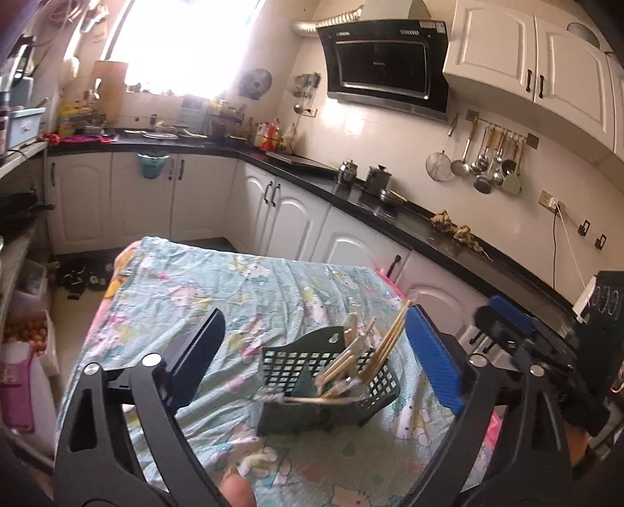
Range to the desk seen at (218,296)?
Depth: 481 mm.
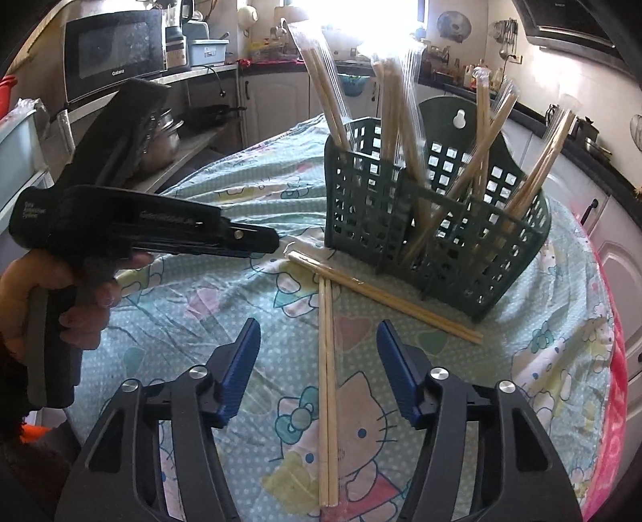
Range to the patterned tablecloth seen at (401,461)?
Depth: 115 mm.
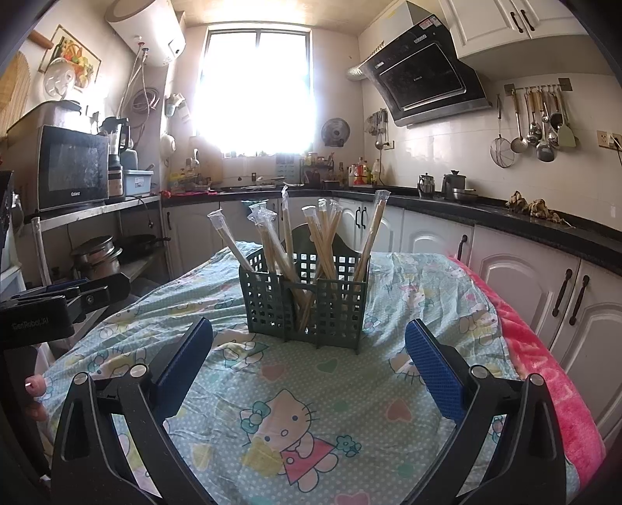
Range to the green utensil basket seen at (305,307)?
Depth: 319 mm.
